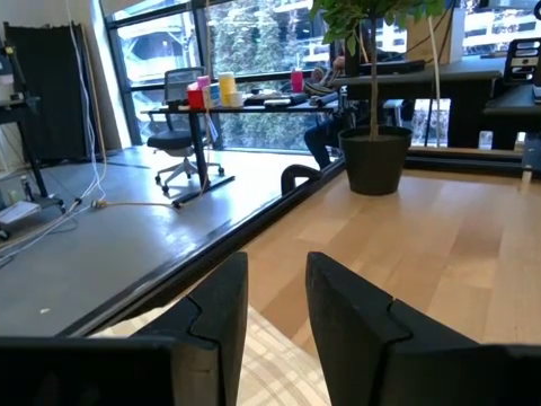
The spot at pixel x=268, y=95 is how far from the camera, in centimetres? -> Approx. 231.6 cm
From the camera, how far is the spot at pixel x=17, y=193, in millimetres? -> Approx. 2838 mm
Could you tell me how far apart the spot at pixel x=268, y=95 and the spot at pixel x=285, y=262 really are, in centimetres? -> Approx. 199.6 cm
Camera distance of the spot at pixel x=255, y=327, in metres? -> Approx. 0.331 m
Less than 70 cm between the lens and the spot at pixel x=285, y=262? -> Yep
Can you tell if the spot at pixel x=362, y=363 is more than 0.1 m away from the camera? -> Nope
